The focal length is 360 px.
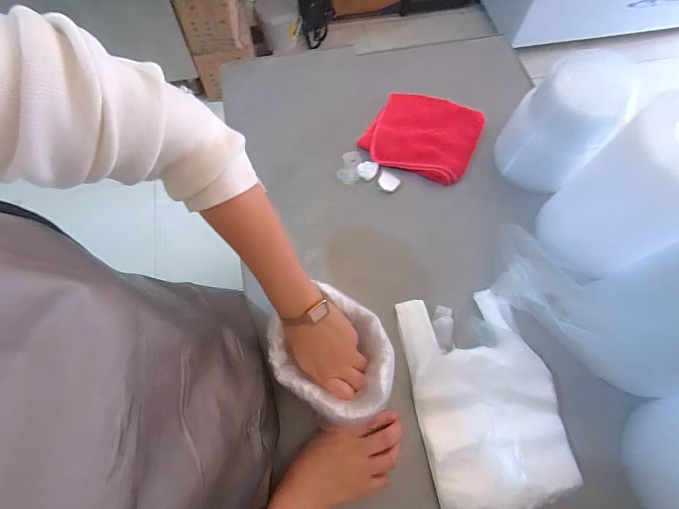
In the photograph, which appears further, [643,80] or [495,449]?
[643,80]

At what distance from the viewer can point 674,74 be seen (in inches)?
71.01

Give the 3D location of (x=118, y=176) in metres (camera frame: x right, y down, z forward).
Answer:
(-0.179, -0.063, 0.283)

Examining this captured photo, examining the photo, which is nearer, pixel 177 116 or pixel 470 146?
pixel 177 116

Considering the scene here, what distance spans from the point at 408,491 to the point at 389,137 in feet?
1.73

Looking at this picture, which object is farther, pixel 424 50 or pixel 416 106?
pixel 424 50

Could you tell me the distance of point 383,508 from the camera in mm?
428

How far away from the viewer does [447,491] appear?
42.3cm

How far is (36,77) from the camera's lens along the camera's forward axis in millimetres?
196

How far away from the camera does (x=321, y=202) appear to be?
595mm

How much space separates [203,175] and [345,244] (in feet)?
1.00

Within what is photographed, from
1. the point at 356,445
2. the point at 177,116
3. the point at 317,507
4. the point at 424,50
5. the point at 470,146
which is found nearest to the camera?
the point at 177,116

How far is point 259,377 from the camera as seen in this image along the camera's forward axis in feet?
1.27

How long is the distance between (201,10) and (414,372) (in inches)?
59.96

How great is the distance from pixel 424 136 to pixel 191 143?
0.44 metres

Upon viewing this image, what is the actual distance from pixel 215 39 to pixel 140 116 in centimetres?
146.6

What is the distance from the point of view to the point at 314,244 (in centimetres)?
57.2

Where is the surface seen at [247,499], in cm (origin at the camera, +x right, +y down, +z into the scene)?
(-7.8, 20.7, 29.8)

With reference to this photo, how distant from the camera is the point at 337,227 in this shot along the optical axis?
1.916 feet

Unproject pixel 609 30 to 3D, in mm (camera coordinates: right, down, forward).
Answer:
(1404, -1164, 1908)

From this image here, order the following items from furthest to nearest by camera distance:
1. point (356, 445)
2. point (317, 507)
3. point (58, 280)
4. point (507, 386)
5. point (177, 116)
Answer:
point (507, 386) → point (356, 445) → point (317, 507) → point (177, 116) → point (58, 280)

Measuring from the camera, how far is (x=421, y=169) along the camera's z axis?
1.976ft

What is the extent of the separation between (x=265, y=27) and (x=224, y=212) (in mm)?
1780
